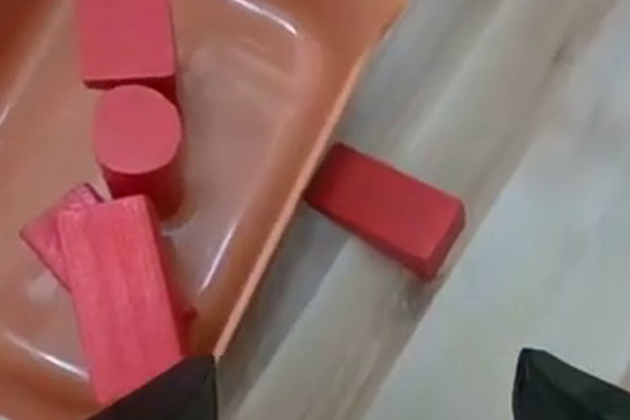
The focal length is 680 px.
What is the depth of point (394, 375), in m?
0.279
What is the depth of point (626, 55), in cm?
30.6
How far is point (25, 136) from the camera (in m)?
0.268
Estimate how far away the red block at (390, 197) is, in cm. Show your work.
Actual size ≈ 3.2 cm
Opposite edges: (365, 242), (405, 173)
Size in the image = √((405 − 365)² + (242 − 173)²) = 80 px
Depth = focal length × actual size ÷ size in the image = 680 × 3.2 ÷ 80 = 27.2 cm
